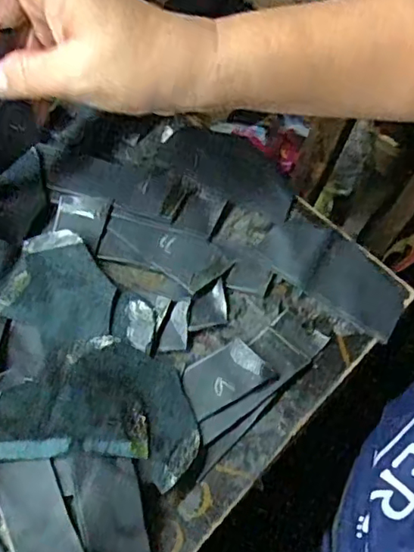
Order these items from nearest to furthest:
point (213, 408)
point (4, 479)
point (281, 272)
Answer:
point (4, 479)
point (213, 408)
point (281, 272)

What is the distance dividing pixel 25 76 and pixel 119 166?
0.092 m

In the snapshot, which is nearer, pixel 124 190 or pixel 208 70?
pixel 208 70

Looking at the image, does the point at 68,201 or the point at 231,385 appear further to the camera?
the point at 68,201

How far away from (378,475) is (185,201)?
194mm

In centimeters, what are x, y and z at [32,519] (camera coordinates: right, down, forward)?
(-8.4, 11.6, 25.4)

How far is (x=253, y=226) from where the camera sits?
0.347 metres

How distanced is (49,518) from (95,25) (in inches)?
9.10

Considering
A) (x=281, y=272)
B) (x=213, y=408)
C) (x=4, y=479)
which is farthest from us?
(x=281, y=272)

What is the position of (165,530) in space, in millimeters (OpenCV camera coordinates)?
(-21, 131, 275)

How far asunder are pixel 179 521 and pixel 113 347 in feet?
0.324

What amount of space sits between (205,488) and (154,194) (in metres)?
0.178

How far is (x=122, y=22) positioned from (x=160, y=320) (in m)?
0.148

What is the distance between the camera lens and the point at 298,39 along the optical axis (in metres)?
0.294

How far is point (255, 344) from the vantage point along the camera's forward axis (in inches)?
12.36

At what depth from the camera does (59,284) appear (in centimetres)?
31.9

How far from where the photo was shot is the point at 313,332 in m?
0.320

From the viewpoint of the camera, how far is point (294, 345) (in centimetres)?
31.6

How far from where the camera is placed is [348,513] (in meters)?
0.329

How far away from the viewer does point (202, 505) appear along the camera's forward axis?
28.1 cm

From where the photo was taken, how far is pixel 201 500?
28.2cm

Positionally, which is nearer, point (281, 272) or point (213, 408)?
point (213, 408)

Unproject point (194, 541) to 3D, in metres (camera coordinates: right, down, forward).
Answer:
(-0.007, 0.136, 0.275)
